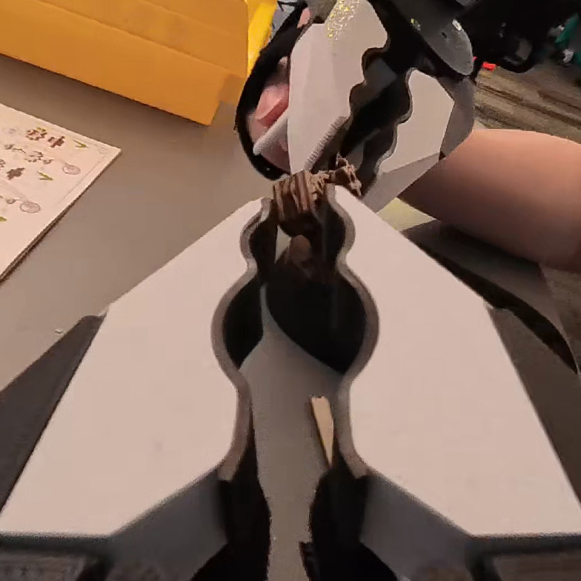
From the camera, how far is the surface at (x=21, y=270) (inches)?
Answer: Close to 11.3 in.
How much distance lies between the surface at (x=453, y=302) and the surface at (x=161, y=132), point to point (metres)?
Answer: 0.368 m
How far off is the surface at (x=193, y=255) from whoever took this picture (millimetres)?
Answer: I'd say 109 mm.
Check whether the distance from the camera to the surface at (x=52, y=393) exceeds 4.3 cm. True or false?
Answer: True
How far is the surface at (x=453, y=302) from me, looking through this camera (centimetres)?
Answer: Roughly 9.7 cm from the viewpoint.
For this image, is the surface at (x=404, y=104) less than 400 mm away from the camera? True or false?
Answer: True
